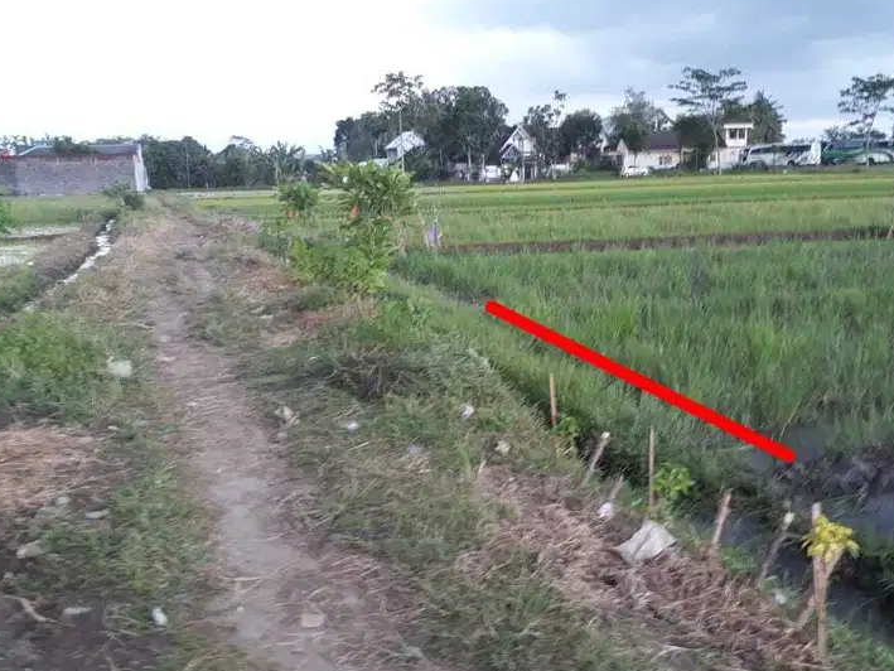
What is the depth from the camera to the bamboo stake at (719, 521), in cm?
356.0
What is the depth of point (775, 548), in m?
3.28
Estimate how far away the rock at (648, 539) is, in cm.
378.9
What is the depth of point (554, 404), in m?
5.58
